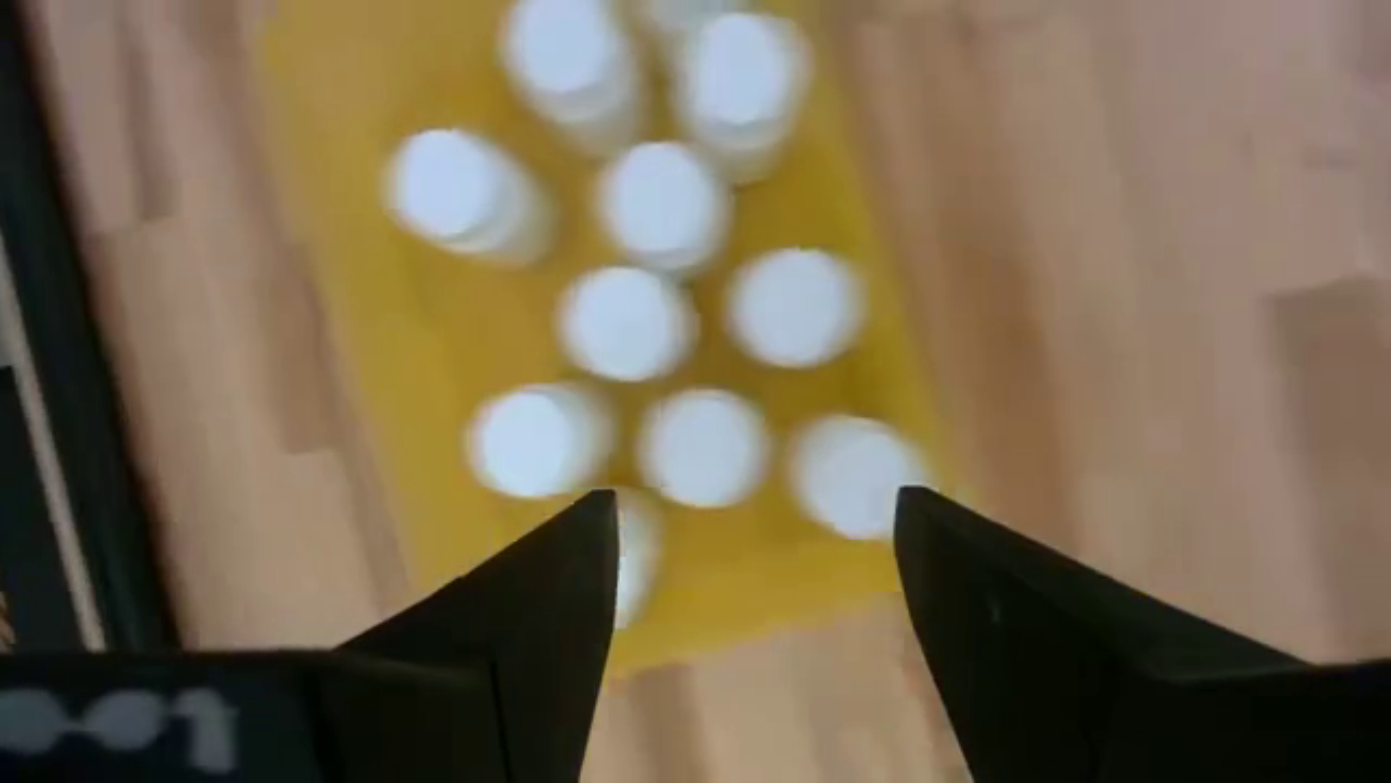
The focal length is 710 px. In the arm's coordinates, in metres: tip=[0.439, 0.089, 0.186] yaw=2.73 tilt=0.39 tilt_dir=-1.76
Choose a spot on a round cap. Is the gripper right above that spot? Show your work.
Round cap: pixel (703, 446)
Spot straight below the gripper: (768, 457)
Error right in the image ≈ -0.021 m
Error up in the image ≈ 0.007 m
Image right, in the arm's axes = (cos(yaw), sin(yaw)) = (cos(2.73), sin(2.73)) = (-0.916, 0.400)
Image up, in the arm's axes = (-sin(yaw), cos(yaw)) = (-0.400, -0.916)
Move = error right · image right + error up · image up = -0.021 · (-0.916, 0.400) + 0.007 · (-0.400, -0.916) = (0.016, -0.015) m
Target = tip + move = (0.439, 0.089) + (0.016, -0.015) = (0.455, 0.074) m
Length of the move = √(0.016² + (-0.015)²) = 0.022 m
Lined up (within 0.02 m)? 0.022 ≥ 0.02, so no
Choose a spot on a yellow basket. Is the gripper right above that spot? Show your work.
Yellow basket: pixel (383, 68)
Spot straight below the gripper: (768, 457)
Error right in the image ≈ -0.164 m
Error up in the image ≈ 0.168 m
Image right, in the arm's axes = (cos(yaw), sin(yaw)) = (cos(2.73), sin(2.73)) = (-0.916, 0.400)
Image up, in the arm's axes = (-sin(yaw), cos(yaw)) = (-0.400, -0.916)
Move = error right · image right + error up · image up = -0.164 · (-0.916, 0.400) + 0.168 · (-0.400, -0.916) = (0.083, -0.219) m
Target = tip + move = (0.439, 0.089) + (0.083, -0.219) = (0.522, -0.130) m
Length of the move = √(0.083² + (-0.219)²) = 0.234 m
Lined up (within 0.02 m)? 0.234 ≥ 0.02, so no
